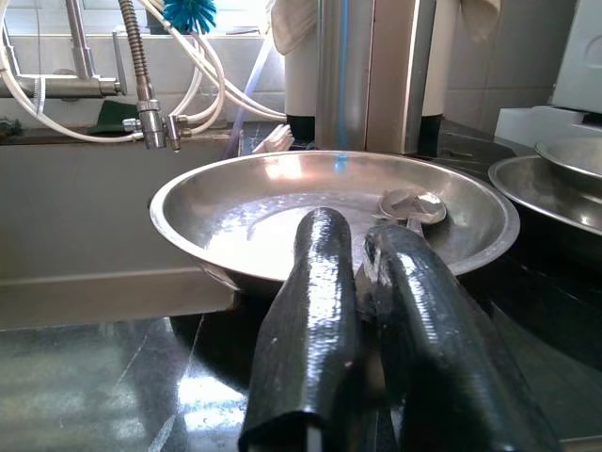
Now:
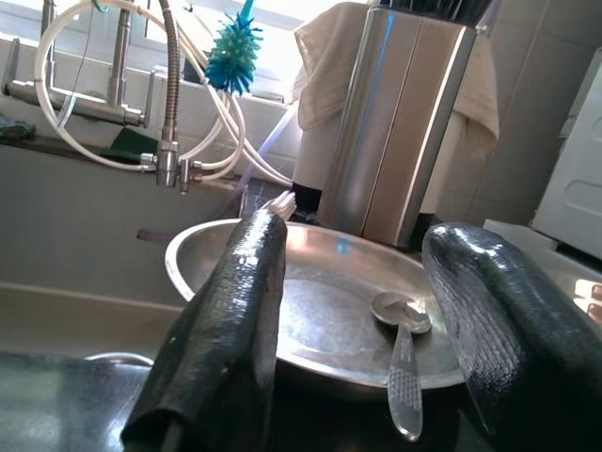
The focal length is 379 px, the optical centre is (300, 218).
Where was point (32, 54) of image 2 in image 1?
out of view
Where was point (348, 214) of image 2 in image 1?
[347, 134]
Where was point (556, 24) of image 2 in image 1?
out of view
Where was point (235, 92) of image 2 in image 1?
[203, 32]
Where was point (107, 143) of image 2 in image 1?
[93, 121]
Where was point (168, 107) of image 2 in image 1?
[136, 64]
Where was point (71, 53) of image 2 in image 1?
[27, 32]
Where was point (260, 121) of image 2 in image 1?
[240, 59]
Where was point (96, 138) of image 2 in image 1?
[81, 119]
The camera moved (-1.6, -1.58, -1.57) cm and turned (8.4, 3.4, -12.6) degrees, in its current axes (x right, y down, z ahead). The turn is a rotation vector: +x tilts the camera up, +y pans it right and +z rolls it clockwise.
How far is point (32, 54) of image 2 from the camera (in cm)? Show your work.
Match in image 1: out of view, so can't triangulate
Depth by eye: about 54.3 cm
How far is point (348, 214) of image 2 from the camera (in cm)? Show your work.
Match in image 1: (347, 134)
Lens distortion: small
Without the rotation = (347, 134) rotated by (-8.4, -3.4, 12.6) degrees = (334, 200)
Disparity in x = 334 - 348 = -14 px
Pixels from centre = 334 - 300 = 34 px
Depth = (focal length * move right - pixels from centre * move ahead) / disparity = (379 * (-1.6) - 34 * (-1.57)) / (-14) = (-606.4 - (-53.38)) / (-14) = -553.02 / (-14) = 39.5 cm
